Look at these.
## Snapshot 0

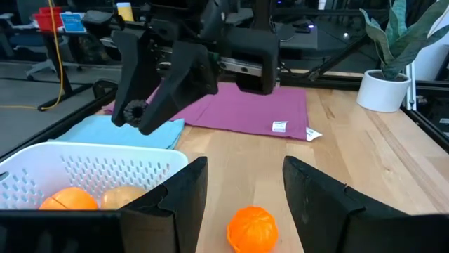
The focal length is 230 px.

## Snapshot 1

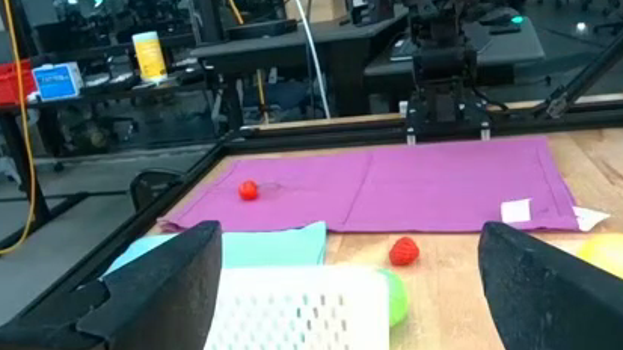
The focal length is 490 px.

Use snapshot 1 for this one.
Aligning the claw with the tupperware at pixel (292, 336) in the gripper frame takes 1 inch left and 6 inches down.
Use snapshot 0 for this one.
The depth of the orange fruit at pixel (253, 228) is 9 inches.
